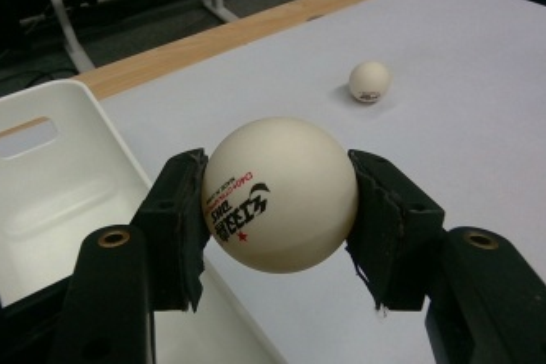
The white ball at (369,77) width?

3.7 centimeters.

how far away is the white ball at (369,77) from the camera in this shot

34.2 centimeters.

